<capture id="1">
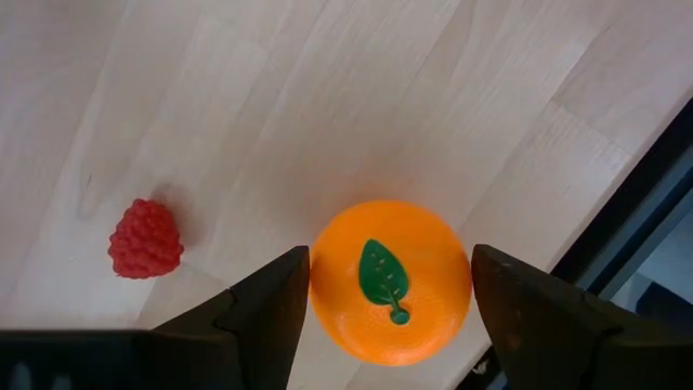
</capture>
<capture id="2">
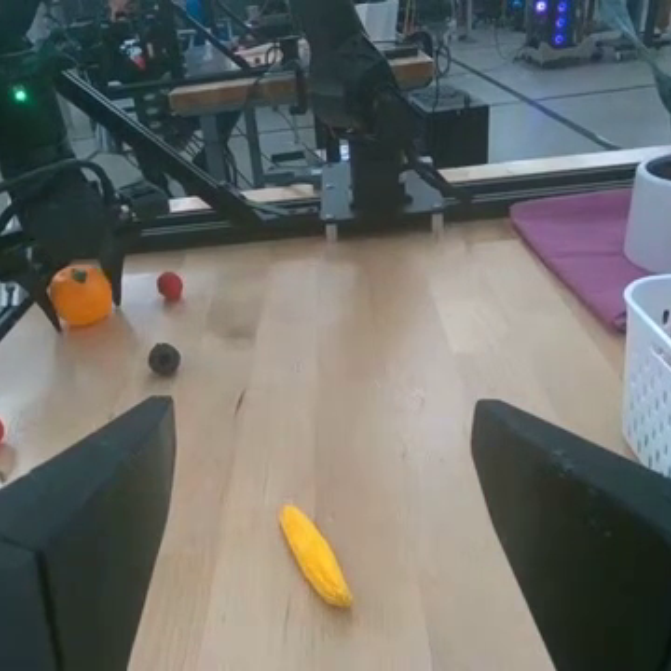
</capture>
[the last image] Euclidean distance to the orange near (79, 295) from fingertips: 44 cm
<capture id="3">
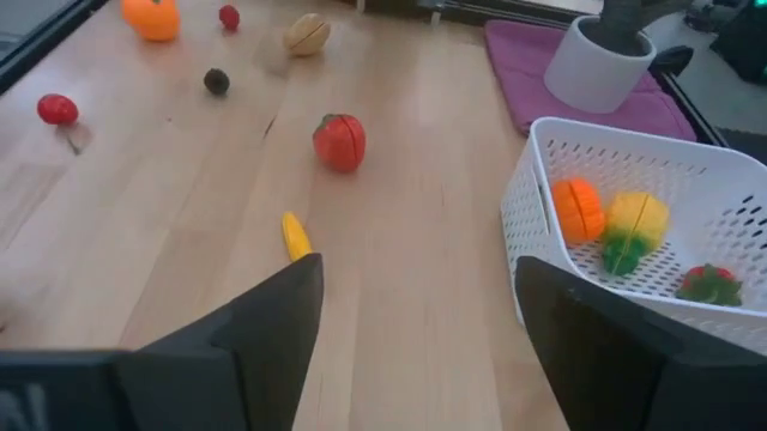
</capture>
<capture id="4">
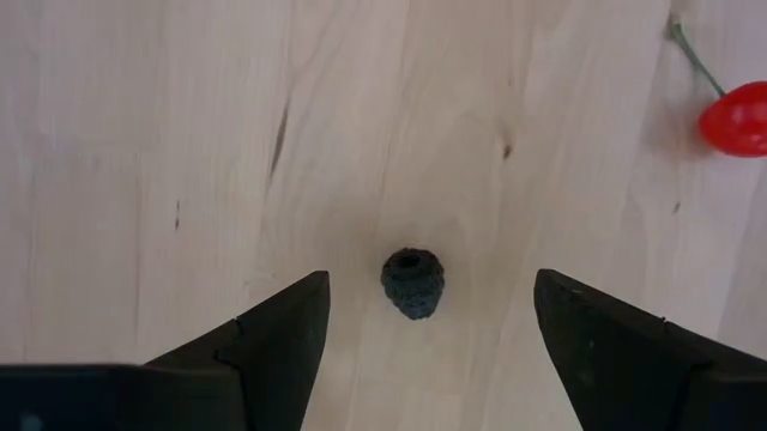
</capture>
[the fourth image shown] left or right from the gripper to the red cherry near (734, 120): right
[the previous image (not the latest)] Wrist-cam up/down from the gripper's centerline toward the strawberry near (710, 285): down
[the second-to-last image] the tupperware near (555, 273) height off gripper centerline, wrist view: up 1 cm
